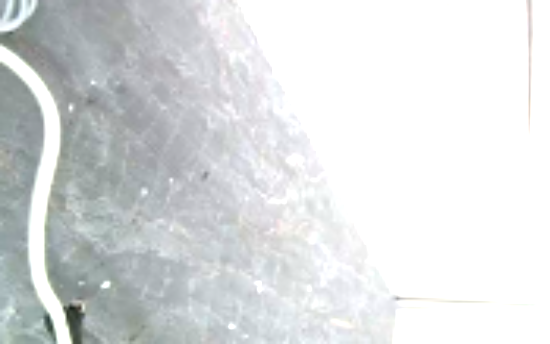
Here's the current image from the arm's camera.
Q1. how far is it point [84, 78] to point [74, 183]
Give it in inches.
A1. 2.7 inches or so.

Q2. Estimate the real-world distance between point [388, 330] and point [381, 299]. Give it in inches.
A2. It comes to 3.0 inches.

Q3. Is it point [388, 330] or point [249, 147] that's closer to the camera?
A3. Point [249, 147] sits closer.

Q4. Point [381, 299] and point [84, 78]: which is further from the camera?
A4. The farther one is point [381, 299].

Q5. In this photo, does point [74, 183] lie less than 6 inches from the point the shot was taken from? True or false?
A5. false

